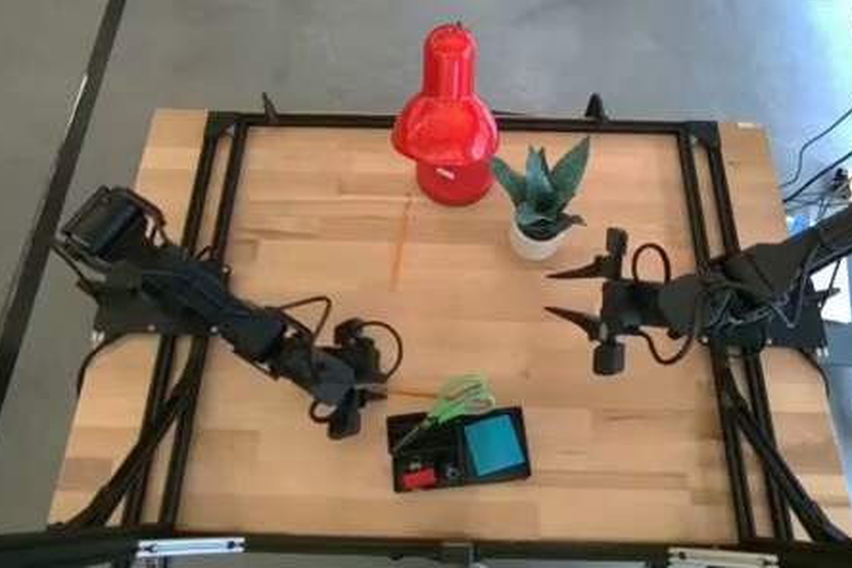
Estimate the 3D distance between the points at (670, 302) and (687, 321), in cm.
2.6
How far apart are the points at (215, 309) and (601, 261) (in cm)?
48.3
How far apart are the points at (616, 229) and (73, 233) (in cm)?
62.4
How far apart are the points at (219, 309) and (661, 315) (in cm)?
53.9
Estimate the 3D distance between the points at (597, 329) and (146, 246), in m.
0.575
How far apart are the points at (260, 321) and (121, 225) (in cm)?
21.5
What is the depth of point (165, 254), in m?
0.698
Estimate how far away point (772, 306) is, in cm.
70.1
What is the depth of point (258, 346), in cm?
81.4
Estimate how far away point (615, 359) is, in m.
0.753
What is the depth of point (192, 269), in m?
0.710
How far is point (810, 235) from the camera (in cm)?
70.9
